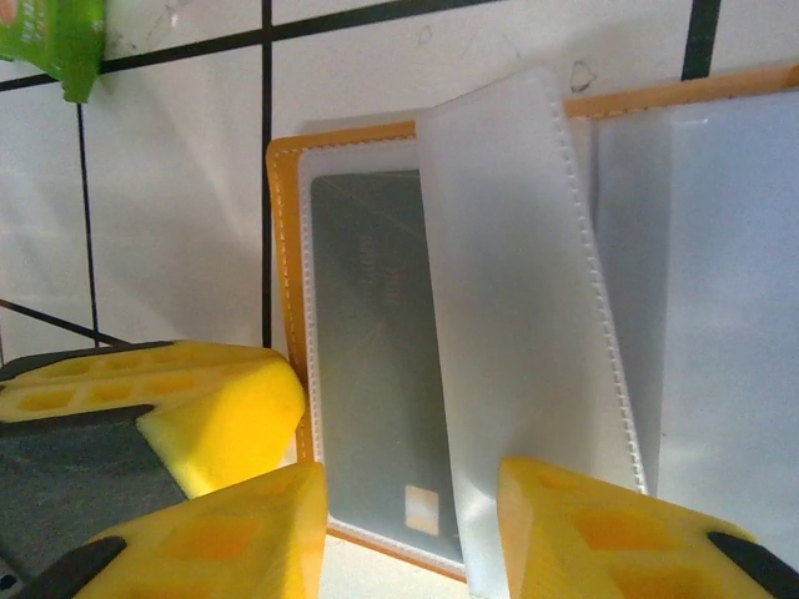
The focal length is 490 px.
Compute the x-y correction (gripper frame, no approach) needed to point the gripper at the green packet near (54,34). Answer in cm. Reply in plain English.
To line the gripper up with the green packet near (54,34) in its own frame, it should move 11.3cm to the left and 8.0cm up.
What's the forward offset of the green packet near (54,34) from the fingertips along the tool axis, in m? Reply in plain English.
To be level with the green packet near (54,34), the gripper must still advance 0.110m.
